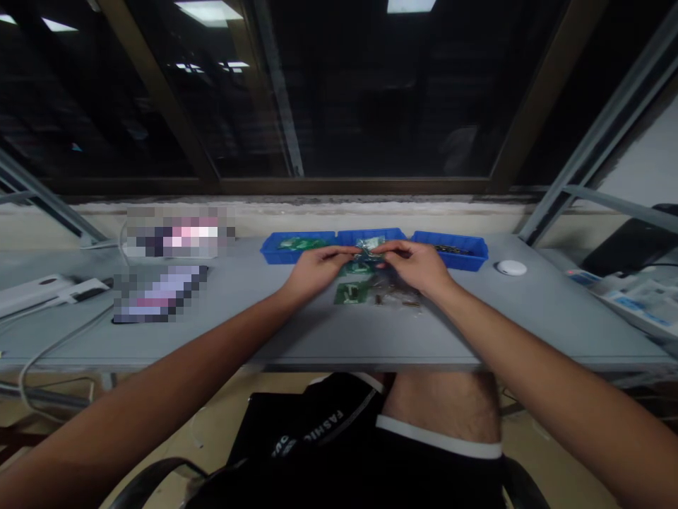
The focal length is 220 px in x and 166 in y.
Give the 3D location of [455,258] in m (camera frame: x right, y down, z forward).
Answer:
(0.227, 0.010, 0.412)

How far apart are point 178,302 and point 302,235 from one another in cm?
29.2

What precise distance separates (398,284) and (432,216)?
303 millimetres

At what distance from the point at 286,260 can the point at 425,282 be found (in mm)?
279

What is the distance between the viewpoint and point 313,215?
60.2 cm

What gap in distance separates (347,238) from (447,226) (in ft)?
0.93

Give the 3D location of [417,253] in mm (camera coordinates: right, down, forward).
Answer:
(122, -2, 330)

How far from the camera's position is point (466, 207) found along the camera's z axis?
0.55m

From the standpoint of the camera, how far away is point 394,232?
1.673 feet

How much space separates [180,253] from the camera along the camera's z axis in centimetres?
52.5

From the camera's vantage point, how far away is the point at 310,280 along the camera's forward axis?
32.2cm

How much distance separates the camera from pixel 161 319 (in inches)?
16.73

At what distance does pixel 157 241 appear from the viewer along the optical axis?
50.7cm

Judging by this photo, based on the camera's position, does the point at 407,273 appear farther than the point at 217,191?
No

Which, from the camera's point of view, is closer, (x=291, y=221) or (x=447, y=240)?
(x=447, y=240)

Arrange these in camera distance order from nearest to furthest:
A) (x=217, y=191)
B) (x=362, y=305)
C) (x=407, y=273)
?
1. (x=407, y=273)
2. (x=362, y=305)
3. (x=217, y=191)

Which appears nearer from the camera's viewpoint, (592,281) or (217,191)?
(592,281)

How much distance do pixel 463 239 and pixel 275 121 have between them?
52.5cm

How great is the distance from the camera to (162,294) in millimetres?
426

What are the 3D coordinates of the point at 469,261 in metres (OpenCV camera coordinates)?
(0.253, 0.017, 0.404)

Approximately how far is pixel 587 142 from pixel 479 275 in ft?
1.23

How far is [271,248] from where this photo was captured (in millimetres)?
483

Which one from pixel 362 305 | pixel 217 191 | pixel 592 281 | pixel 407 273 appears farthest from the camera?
pixel 217 191
